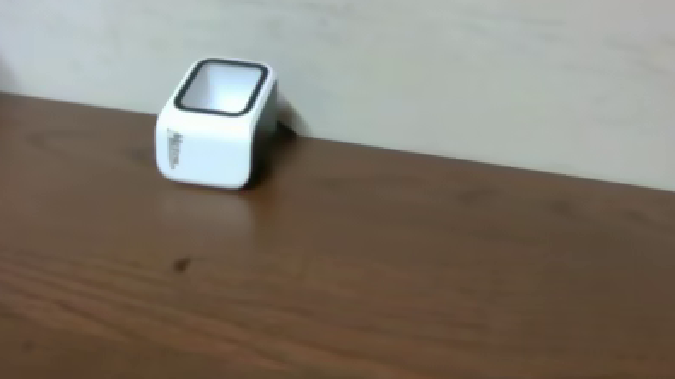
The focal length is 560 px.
Relative to the camera, pixel <337, 209> sits at a depth of 0.493 m.
Pixel <393, 164> has a depth from the camera of 0.585 m.
When pixel <576, 127> and pixel <334, 229> are compared by camera distance, the farther is pixel <576, 127>.
